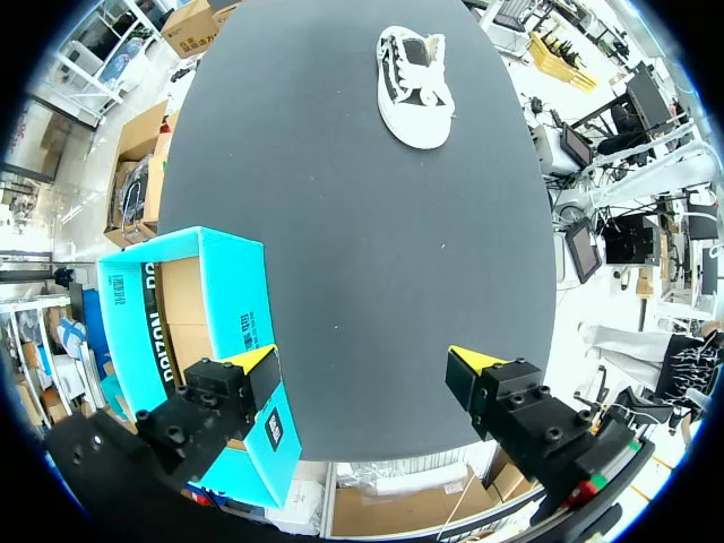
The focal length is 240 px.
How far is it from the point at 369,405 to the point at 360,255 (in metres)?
0.22

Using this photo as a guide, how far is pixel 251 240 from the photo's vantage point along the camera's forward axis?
0.922ft

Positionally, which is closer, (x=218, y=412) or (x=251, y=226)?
(x=218, y=412)

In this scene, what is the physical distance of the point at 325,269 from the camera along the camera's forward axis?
31.1 centimetres

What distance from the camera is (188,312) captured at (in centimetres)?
30.1

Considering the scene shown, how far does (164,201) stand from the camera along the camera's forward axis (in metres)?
0.30

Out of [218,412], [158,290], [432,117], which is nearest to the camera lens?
[218,412]

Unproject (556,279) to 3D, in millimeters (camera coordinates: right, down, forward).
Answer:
(339, 26, 322)

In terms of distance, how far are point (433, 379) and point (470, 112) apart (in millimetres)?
435

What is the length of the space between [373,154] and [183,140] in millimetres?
355

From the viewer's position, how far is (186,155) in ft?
0.99

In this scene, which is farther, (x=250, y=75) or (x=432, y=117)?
(x=250, y=75)

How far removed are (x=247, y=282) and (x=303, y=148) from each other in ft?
0.66

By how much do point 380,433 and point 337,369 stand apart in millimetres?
141

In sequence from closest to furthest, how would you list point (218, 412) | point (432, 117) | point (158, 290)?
point (218, 412) < point (432, 117) < point (158, 290)

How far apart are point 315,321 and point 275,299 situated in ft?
0.21

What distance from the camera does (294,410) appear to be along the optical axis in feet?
1.02

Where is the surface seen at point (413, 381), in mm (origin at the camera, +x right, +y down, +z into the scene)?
(72, 170, 316)

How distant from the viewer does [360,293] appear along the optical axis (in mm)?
312

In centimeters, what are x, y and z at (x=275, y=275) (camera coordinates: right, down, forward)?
(-12.0, 1.4, 30.9)

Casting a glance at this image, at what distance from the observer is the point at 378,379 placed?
0.31m

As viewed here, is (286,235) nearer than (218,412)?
No

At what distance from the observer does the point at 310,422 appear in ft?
1.03
